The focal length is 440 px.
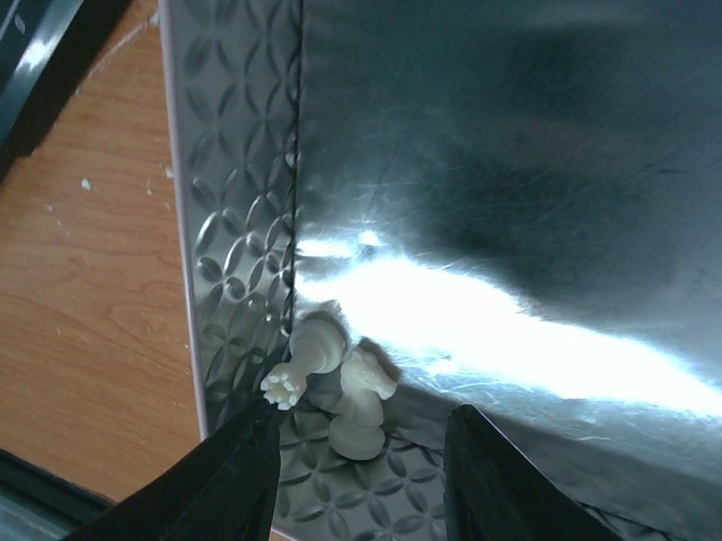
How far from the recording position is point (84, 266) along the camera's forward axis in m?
0.179

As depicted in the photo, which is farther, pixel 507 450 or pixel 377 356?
pixel 377 356

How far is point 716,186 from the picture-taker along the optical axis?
0.091m

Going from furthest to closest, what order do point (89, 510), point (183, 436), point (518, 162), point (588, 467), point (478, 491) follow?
1. point (89, 510)
2. point (183, 436)
3. point (588, 467)
4. point (518, 162)
5. point (478, 491)

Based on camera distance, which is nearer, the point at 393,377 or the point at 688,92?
the point at 688,92

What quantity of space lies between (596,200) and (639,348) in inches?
1.57

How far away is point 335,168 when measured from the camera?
0.120 meters

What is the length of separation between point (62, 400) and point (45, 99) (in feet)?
0.521

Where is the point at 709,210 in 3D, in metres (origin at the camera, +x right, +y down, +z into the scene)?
(0.074, -0.012, 0.093)

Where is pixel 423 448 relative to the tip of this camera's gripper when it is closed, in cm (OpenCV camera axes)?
(1.9, 2.6, 4.8)

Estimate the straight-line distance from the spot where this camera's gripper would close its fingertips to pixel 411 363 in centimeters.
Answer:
4.2

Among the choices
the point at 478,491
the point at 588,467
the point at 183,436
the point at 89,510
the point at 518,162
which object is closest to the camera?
the point at 478,491

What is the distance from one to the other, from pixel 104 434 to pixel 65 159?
0.142 m

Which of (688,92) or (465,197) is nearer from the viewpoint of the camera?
(688,92)

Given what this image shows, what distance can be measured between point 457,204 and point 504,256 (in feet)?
0.059

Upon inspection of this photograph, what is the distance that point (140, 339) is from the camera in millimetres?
184

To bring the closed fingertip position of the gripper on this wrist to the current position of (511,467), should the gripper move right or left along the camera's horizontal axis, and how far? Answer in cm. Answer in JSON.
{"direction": "right", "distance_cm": 2.0}

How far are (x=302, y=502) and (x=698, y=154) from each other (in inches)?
4.99

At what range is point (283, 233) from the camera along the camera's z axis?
0.129 metres

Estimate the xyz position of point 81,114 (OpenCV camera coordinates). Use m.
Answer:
(-0.095, -0.053, 0.150)

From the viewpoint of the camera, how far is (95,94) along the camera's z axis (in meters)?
0.144

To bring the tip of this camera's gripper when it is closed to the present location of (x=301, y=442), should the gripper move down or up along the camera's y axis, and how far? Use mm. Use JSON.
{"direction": "down", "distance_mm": 22}

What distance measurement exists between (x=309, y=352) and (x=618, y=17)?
111mm

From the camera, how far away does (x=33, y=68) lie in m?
0.129

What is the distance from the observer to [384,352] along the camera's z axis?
137mm

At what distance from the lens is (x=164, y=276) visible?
6.48 inches

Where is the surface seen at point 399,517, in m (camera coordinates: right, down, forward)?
(0.011, 0.069, 0.121)
